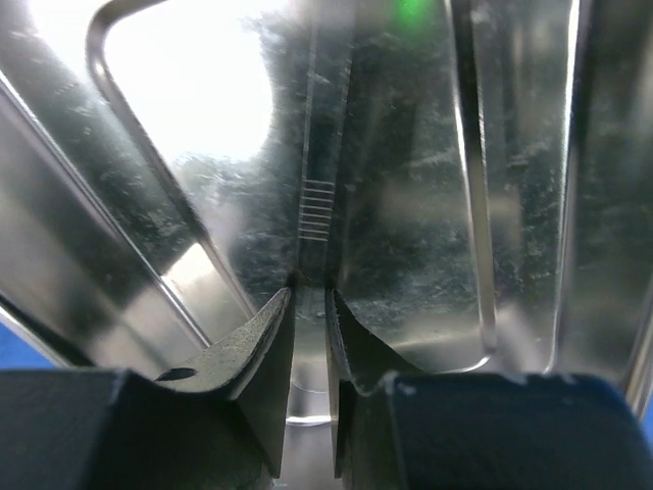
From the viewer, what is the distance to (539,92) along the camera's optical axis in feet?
0.340

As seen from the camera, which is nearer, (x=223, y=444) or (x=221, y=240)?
(x=223, y=444)

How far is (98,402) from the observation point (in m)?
0.031

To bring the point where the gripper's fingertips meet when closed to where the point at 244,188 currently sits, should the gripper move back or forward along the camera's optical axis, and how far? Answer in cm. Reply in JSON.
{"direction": "back", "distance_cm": 2.6}

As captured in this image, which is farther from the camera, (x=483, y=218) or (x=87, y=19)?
(x=483, y=218)

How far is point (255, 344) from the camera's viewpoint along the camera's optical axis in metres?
0.091

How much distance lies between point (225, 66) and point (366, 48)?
36 mm

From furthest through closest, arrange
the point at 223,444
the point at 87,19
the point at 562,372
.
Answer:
the point at 562,372 → the point at 87,19 → the point at 223,444

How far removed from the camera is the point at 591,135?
0.360 feet

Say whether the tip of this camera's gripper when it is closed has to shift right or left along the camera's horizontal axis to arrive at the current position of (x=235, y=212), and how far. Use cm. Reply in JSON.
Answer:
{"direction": "left", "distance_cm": 2.4}

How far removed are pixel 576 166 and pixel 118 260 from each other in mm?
151

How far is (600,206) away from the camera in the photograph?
0.406 feet

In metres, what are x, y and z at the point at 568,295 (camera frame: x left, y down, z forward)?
(-0.092, 0.017, 0.149)

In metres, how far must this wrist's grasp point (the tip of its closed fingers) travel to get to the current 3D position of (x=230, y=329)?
0.042

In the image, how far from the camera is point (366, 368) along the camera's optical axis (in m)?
0.077

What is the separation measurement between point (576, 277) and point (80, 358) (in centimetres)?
16.6

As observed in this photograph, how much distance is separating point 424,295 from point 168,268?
3.74 inches

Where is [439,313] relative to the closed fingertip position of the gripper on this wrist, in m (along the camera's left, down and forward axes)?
(-0.050, 0.008, 0.007)

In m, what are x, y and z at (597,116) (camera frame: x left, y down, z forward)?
(-0.073, -0.036, 0.106)

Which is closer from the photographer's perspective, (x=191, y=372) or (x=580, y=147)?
(x=191, y=372)

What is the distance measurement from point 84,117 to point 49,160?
19 mm

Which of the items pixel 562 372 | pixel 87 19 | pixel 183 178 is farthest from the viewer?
pixel 562 372

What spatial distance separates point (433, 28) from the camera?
95 millimetres

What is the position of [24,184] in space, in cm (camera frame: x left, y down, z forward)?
(8.7, -1.9, 11.5)

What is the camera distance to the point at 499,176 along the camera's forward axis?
11.9 centimetres

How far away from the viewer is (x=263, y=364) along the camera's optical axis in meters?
0.079

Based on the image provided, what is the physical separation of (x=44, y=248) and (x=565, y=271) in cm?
17.3
